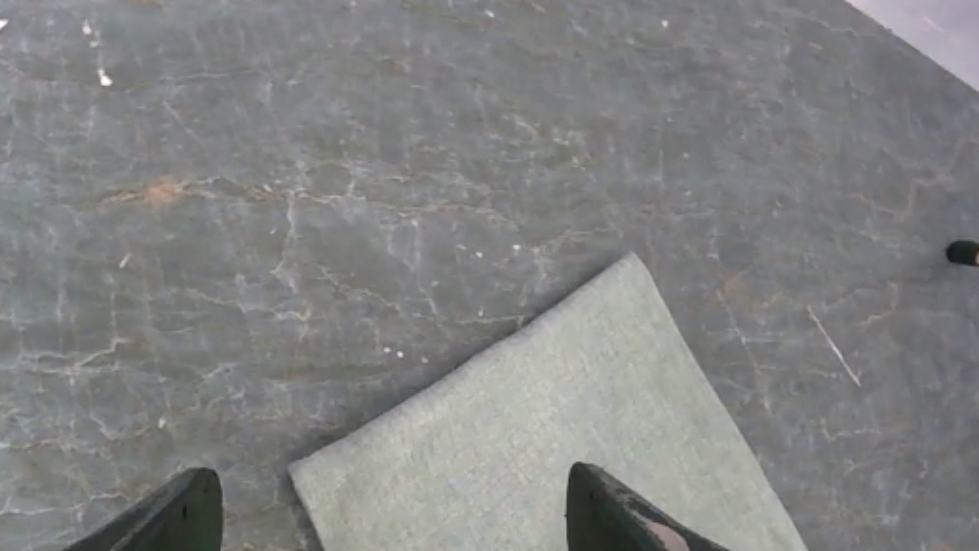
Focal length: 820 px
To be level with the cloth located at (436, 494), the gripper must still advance 0.132 metres.
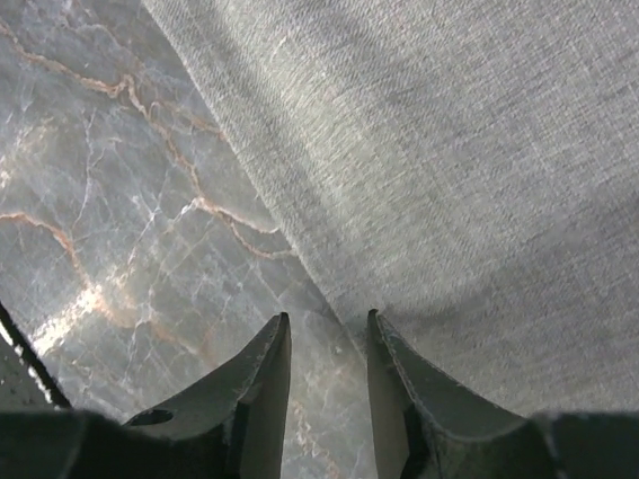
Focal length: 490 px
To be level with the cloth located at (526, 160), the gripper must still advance 0.025 metres.
